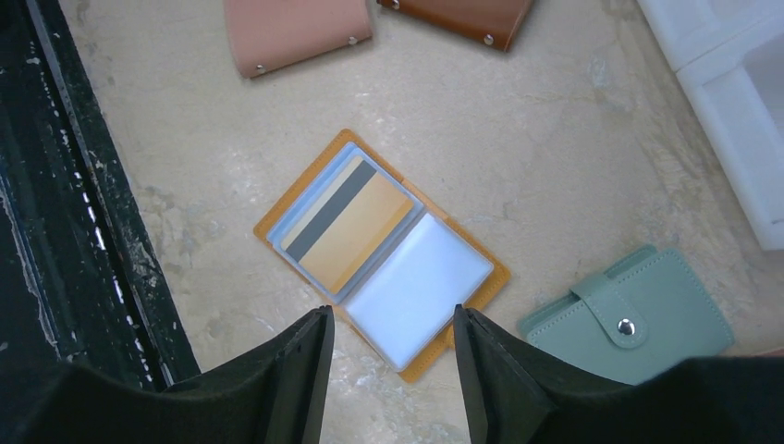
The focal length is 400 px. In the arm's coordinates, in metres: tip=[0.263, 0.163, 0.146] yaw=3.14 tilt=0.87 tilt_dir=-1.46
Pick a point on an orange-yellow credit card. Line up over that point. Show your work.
Orange-yellow credit card: at (356, 227)
Going straight down, the gripper lands at: (417, 304)
Gap right in the image ~ -0.042 m
Gap up in the image ~ 0.053 m
Image right, in the arm's axes = (cos(yaw), sin(yaw)) = (cos(3.14), sin(3.14)) = (-1.000, 0.002)
Image up, in the arm's axes = (-sin(yaw), cos(yaw)) = (-0.002, -1.000)
Move = gap right * image right + gap up * image up = -0.042 * (-1.000, 0.002) + 0.053 * (-0.002, -1.000) = (0.042, -0.053) m
Target = tip + move = (0.263, 0.163) + (0.042, -0.053) = (0.305, 0.110) m
Distance to move = sqrt(0.042**2 + (-0.053)**2) = 0.068 m
Lined up before the move (within 0.02 m)? 0.068 >= 0.02, so no
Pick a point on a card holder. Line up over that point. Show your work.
Card holder: at (422, 287)
Going straight down, the gripper lands at: (417, 304)
Gap right in the image ~ 0.003 m
Gap up in the image ~ 0.011 m
Image right, in the arm's axes = (cos(yaw), sin(yaw)) = (cos(3.14), sin(3.14)) = (-1.000, 0.002)
Image up, in the arm's axes = (-sin(yaw), cos(yaw)) = (-0.002, -1.000)
Move = gap right * image right + gap up * image up = 0.003 * (-1.000, 0.002) + 0.011 * (-0.002, -1.000) = (-0.003, -0.011) m
Target = tip + move = (0.263, 0.163) + (-0.003, -0.011) = (0.260, 0.152) m
Distance to move = sqrt((-0.003)**2 + (-0.011)**2) = 0.011 m
Lined up before the move (within 0.02 m)? 0.011 < 0.02, so yes
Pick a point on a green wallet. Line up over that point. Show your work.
Green wallet: at (629, 314)
Going straight down, the gripper lands at: (417, 304)
Gap right in the image ~ 0.127 m
Gap up in the image ~ -0.006 m
Image right, in the arm's axes = (cos(yaw), sin(yaw)) = (cos(3.14), sin(3.14)) = (-1.000, 0.002)
Image up, in the arm's axes = (-sin(yaw), cos(yaw)) = (-0.002, -1.000)
Move = gap right * image right + gap up * image up = 0.127 * (-1.000, 0.002) + (-0.006) * (-0.002, -1.000) = (-0.127, 0.006) m
Target = tip + move = (0.263, 0.163) + (-0.127, 0.006) = (0.136, 0.169) m
Distance to move = sqrt((-0.127)**2 + 0.006**2) = 0.127 m
Lined up before the move (within 0.02 m)? 0.127 >= 0.02, so no
